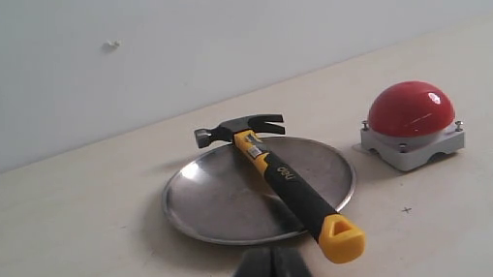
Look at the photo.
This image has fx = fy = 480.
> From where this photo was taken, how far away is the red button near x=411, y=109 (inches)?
About 19.9in.
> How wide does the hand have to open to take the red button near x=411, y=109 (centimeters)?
About 8.7cm.
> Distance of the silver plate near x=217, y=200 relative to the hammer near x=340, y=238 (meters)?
About 0.188m.
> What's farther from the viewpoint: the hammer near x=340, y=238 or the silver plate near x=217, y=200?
The silver plate.
